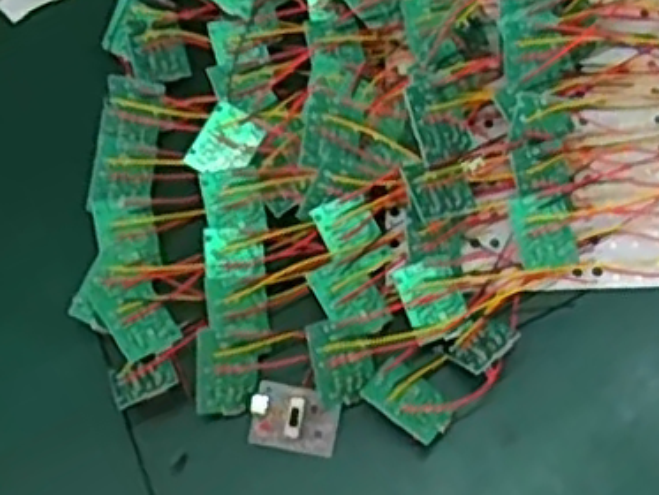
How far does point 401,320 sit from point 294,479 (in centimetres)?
8.1

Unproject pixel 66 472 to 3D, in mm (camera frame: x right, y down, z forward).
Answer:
(-109, 94, 430)

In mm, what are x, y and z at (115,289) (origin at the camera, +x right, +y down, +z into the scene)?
(-92, 18, 446)

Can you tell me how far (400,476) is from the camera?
409 millimetres

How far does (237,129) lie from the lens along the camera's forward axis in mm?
469

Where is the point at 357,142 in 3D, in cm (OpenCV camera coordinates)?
(1.4, -4.8, 45.8)

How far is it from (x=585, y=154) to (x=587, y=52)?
58mm

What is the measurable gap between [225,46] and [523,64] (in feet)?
0.474

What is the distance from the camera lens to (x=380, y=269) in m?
0.443

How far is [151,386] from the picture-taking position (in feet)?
1.383

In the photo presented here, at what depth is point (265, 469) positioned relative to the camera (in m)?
0.418

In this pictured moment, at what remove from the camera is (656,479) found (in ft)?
1.350

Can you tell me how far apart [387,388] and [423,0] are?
19.3 cm

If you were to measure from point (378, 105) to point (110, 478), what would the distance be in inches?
7.91

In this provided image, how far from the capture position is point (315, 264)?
445mm

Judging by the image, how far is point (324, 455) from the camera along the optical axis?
1.365 ft

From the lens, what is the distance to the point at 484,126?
47.8 centimetres

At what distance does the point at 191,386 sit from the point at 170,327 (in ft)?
0.093
